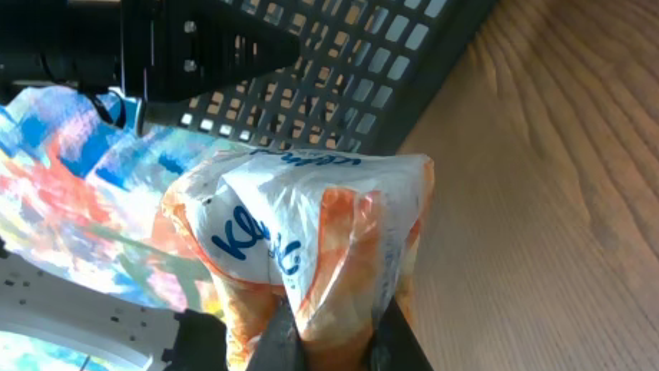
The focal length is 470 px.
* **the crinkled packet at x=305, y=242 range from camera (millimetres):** 75
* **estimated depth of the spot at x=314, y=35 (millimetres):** 431
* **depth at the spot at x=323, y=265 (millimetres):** 73
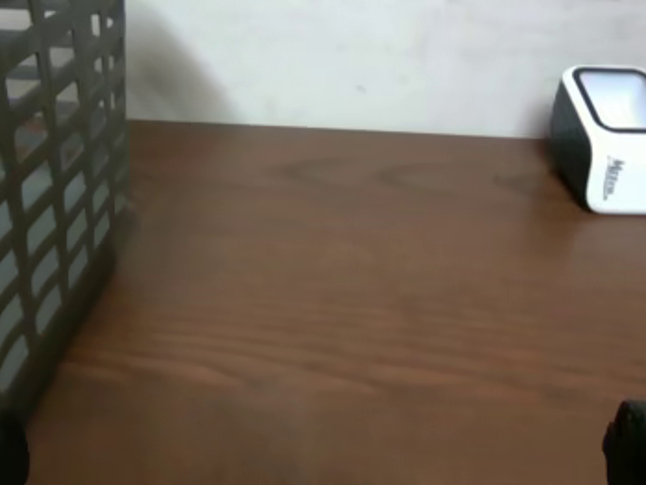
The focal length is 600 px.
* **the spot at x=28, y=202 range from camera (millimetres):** 252
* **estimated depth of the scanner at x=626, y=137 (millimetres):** 464
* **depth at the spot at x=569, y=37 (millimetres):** 558
